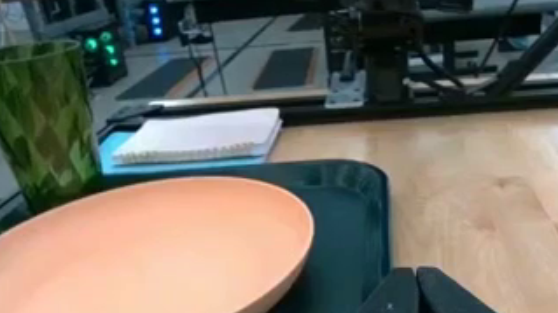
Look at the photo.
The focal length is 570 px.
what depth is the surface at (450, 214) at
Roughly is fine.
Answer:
18 inches
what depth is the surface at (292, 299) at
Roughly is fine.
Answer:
15 inches
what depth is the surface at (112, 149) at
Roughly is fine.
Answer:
28 inches
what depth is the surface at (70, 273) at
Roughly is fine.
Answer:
18 inches
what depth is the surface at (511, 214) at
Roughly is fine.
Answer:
18 inches
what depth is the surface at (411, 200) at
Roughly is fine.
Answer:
20 inches
